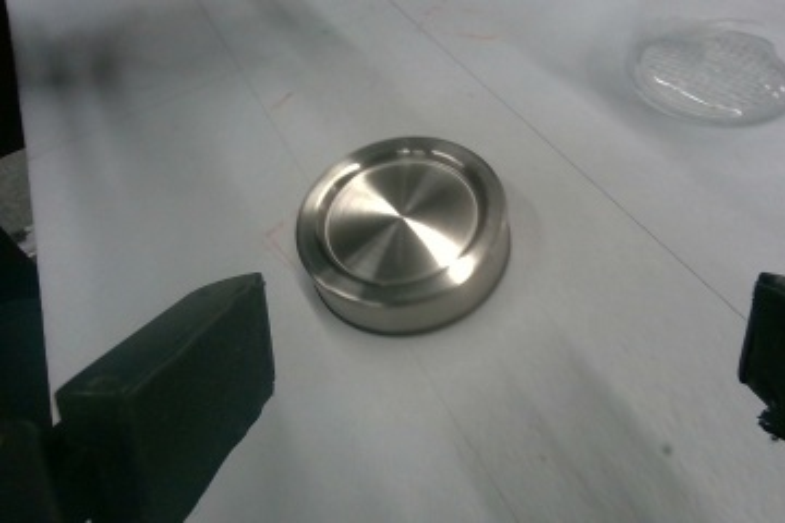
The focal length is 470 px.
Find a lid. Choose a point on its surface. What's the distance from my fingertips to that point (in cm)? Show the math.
Where the fingertips would meet: pixel (498, 297), depth ≈ 11.2 cm
Lid: pixel (404, 229), depth ≈ 15.5 cm
Forward = object depth - fingertip depth = 15.5 - 11.2 = 4.3 cm
Right of the fingertips ≈ -2.7 cm
Down from the fingertips ≈ -1.9 cm
Total distance = sqrt(forward^2 + right^2 + down^2) = sqrt(4.3^2 + (-2.7)^2 + (-1.9)^2) = 5.4 cm
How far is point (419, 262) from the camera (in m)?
0.148
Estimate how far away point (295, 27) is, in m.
0.262
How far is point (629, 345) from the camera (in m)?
0.145
